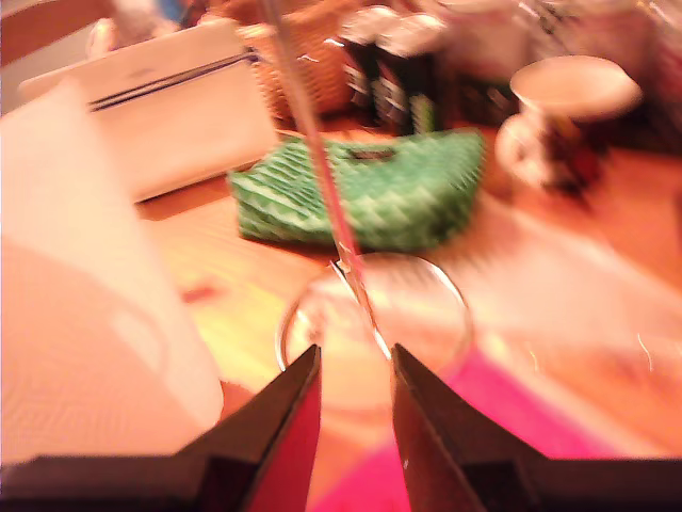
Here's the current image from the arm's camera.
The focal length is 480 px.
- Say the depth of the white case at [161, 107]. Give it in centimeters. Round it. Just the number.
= 51
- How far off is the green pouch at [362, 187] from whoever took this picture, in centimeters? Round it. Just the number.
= 41
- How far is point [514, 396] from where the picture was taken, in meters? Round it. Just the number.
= 0.28
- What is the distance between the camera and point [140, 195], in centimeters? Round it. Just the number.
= 54
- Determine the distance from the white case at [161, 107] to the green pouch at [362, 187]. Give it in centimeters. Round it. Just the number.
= 25
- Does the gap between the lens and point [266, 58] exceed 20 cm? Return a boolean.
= True
